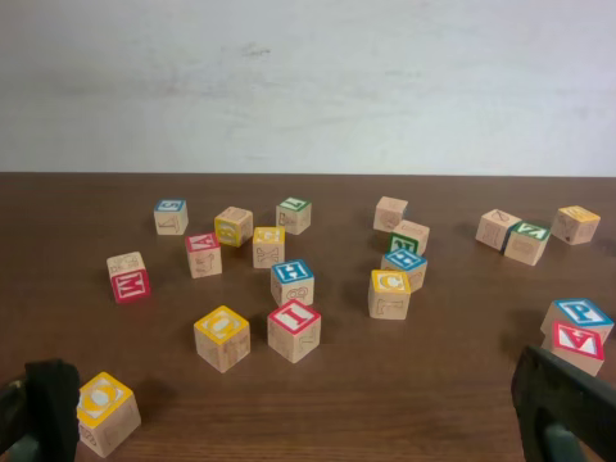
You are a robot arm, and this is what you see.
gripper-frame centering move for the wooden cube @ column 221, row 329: left 4 cm, then down 13 cm
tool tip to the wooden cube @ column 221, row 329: 22 cm
